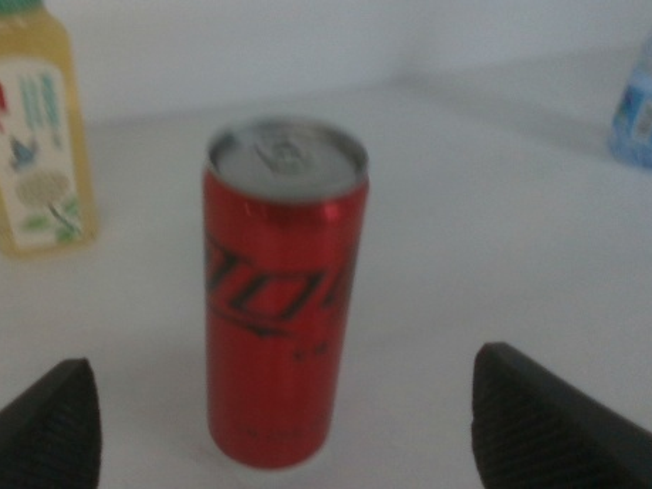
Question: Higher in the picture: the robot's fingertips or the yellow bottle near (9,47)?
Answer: the yellow bottle near (9,47)

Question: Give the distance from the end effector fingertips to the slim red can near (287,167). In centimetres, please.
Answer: 10.7 centimetres

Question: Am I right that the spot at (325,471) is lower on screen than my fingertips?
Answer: yes

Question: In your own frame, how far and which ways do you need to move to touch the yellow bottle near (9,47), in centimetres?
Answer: 13.2 centimetres left, 4.4 centimetres up, 22.8 centimetres forward

